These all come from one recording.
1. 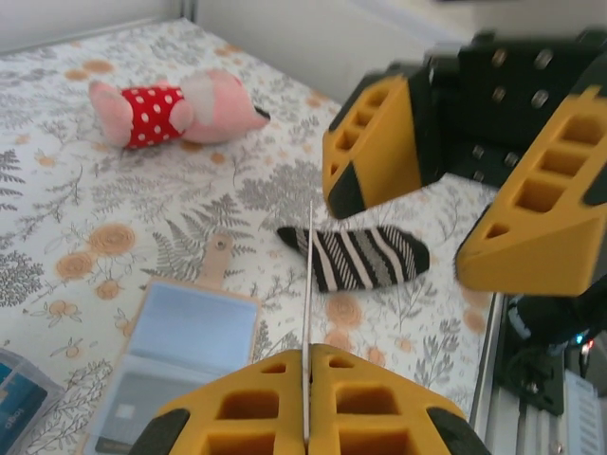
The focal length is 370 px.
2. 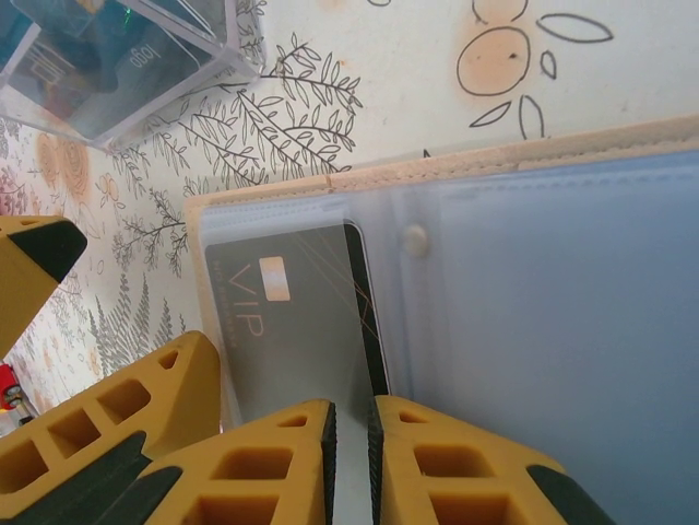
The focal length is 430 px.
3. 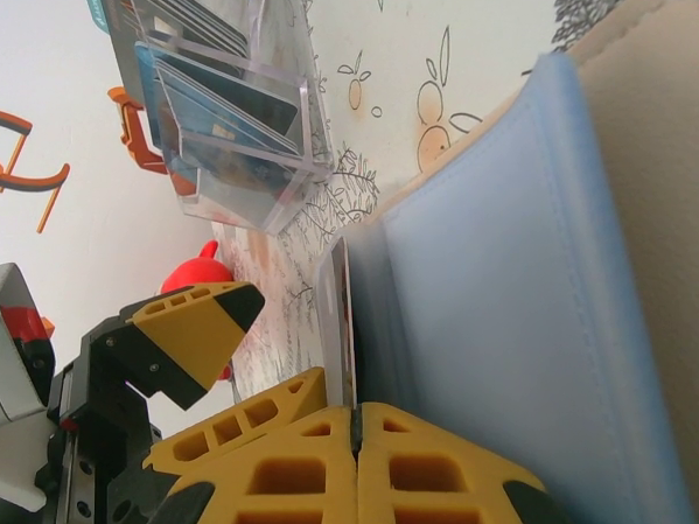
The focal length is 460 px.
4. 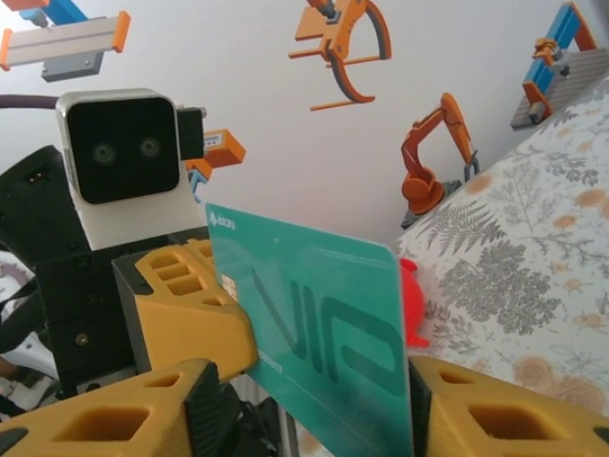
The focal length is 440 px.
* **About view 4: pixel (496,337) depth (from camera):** 43.2cm
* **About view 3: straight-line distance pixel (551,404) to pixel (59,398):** 20.4cm
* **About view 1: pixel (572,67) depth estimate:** 12.7cm
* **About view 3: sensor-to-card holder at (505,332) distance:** 7.5cm
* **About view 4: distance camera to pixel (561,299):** 41.5cm
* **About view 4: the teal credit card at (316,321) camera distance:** 9.4cm
